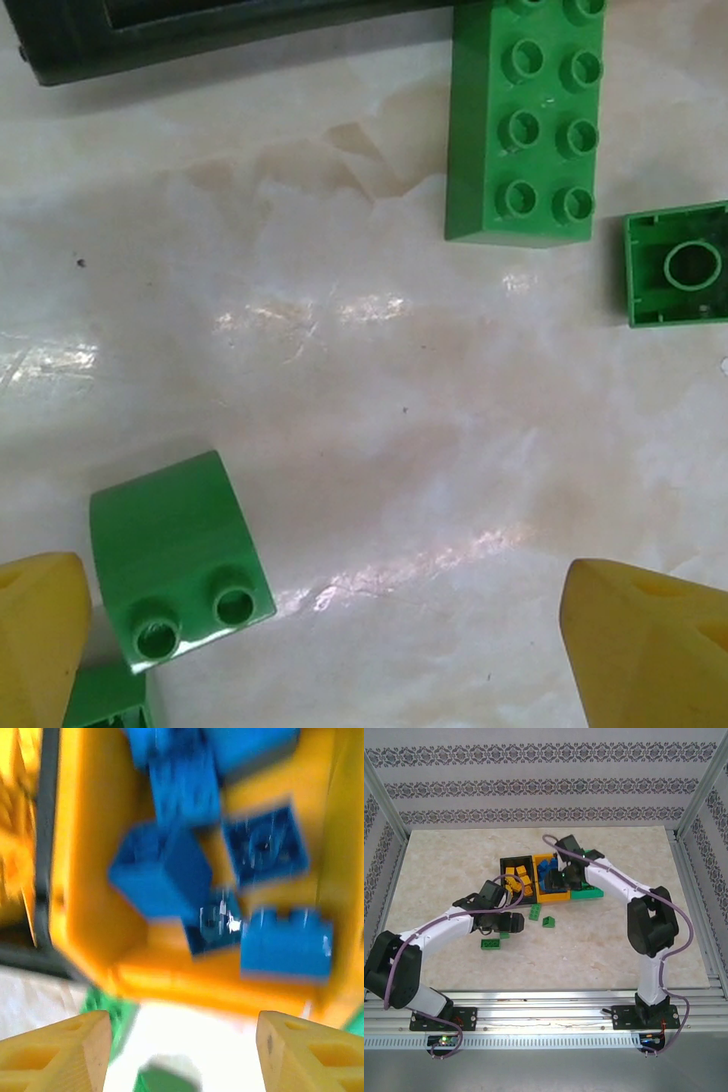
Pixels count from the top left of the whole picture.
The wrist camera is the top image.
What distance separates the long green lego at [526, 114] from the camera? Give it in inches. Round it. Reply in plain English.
The distance between the lens and the long green lego at [526, 114] is 5 inches.

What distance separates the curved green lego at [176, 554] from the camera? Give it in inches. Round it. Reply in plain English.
The distance between the lens and the curved green lego at [176, 554] is 5 inches.

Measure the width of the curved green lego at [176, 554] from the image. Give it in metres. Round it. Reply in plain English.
From the image, the width of the curved green lego at [176, 554] is estimated at 0.03 metres.

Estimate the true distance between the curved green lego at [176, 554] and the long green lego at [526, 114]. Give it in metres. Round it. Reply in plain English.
The 3D distance between the curved green lego at [176, 554] and the long green lego at [526, 114] comes to 0.12 metres.

